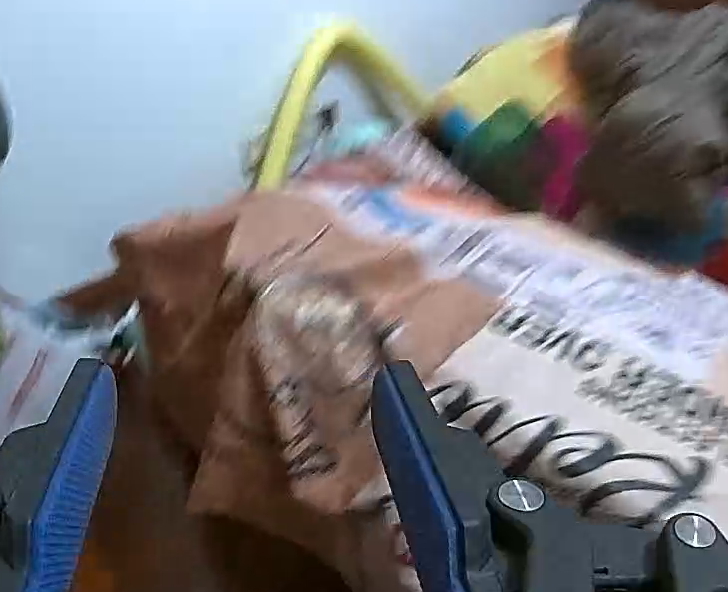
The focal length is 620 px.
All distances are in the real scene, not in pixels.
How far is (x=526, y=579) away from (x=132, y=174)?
1.400m

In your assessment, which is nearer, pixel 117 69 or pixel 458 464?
pixel 458 464

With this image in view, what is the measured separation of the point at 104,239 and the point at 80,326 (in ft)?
0.875

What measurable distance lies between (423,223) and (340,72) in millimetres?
1033

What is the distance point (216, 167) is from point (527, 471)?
120.9cm

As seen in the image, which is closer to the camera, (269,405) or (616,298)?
(269,405)

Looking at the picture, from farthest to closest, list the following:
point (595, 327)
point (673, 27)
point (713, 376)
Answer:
point (673, 27) → point (595, 327) → point (713, 376)

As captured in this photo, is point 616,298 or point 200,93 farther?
point 200,93

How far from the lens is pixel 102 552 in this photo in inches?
34.48

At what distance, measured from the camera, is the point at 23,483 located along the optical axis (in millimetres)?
84

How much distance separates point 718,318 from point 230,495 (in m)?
0.555

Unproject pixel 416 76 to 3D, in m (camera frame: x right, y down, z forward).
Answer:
(0.185, -0.692, 1.883)

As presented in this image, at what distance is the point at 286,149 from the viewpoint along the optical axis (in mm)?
1499

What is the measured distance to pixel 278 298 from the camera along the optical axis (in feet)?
1.946

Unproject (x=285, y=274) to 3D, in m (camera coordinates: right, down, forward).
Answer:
(-0.079, -0.022, 0.620)

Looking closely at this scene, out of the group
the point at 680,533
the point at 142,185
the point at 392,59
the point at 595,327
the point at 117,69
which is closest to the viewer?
the point at 680,533

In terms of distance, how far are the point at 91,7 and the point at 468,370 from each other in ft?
3.466

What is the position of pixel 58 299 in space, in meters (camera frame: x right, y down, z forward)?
(-0.712, 0.021, 1.318)

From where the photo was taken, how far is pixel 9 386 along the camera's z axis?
3.176 ft

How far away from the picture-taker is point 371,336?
2.002 ft

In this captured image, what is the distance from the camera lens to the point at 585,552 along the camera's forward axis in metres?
0.081

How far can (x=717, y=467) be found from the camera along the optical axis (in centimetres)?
45.0

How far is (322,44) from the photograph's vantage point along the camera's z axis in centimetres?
149.4
